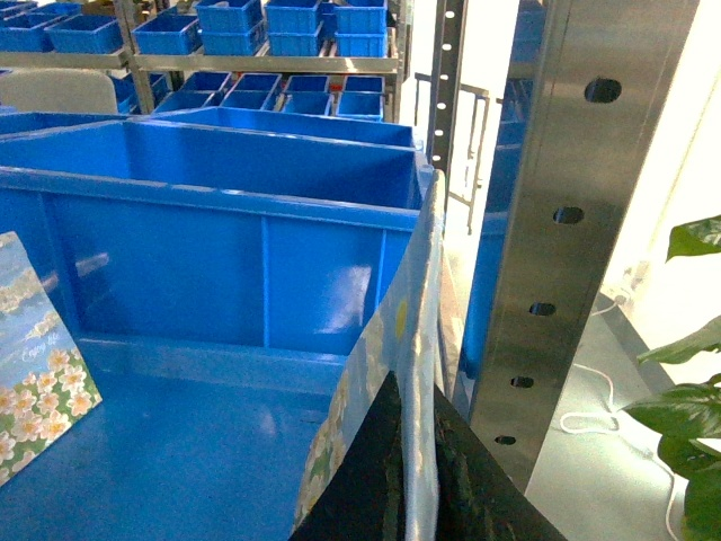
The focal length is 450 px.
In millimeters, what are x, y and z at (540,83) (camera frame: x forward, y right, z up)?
(164, 63, 73)

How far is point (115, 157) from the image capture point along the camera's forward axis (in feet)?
2.16

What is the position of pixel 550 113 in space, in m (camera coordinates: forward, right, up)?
(0.169, 0.068, 0.064)

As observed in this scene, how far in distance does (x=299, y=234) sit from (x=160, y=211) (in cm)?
11.6

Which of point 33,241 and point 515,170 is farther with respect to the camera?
point 33,241

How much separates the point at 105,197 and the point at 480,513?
1.307ft

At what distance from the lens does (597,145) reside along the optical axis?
0.17 metres

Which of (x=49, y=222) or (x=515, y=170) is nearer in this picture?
(x=515, y=170)

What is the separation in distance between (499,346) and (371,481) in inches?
6.90

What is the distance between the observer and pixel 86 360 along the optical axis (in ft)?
1.41

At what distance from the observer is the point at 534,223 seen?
0.629 ft

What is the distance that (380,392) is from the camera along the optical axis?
0.283 feet

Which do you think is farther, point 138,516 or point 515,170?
point 138,516

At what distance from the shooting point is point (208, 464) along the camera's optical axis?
34.1 centimetres

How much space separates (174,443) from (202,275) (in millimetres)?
139

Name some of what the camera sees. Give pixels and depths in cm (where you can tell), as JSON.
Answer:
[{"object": "steel rack post", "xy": [575, 225], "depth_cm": 19.1}, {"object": "plant", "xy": [687, 389]}]

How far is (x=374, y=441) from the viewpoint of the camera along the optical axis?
0.07 m

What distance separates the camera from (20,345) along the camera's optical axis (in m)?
0.32
